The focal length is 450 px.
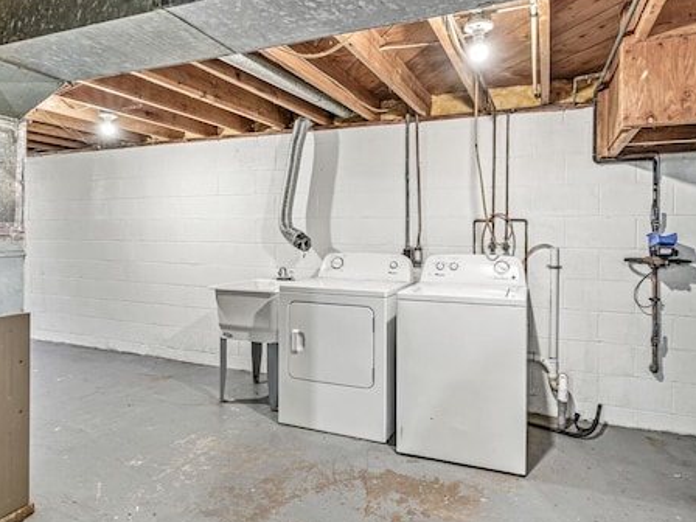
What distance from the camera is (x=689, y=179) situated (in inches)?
107

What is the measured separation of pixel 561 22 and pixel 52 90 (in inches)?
96.1

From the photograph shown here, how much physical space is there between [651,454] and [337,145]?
3036mm

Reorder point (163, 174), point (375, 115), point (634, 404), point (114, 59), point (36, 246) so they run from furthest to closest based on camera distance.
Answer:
1. point (36, 246)
2. point (163, 174)
3. point (375, 115)
4. point (634, 404)
5. point (114, 59)

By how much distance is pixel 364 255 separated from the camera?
3.42m

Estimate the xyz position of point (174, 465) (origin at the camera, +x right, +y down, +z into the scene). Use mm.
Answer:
(-957, 1130, 2590)

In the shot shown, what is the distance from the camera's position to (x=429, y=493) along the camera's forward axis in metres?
2.28

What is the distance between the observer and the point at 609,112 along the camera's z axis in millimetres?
2457

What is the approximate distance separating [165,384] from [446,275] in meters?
2.53

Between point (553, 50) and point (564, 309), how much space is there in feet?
5.62

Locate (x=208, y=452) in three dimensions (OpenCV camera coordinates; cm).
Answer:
(-81, 112, 272)

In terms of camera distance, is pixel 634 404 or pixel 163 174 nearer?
pixel 634 404

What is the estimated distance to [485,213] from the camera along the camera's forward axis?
3235 mm

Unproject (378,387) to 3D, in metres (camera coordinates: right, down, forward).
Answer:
(0.19, 0.77, 2.79)

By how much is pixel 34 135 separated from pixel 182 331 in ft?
8.08

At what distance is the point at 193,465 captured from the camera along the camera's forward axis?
258 cm

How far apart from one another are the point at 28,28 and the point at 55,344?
474 cm

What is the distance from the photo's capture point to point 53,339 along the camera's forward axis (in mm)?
5370

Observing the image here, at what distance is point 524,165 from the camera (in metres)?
3.14

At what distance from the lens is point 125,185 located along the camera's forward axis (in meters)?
4.77

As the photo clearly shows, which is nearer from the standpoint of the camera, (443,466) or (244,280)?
(443,466)

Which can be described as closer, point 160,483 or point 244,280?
point 160,483

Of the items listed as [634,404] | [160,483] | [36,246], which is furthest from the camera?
[36,246]
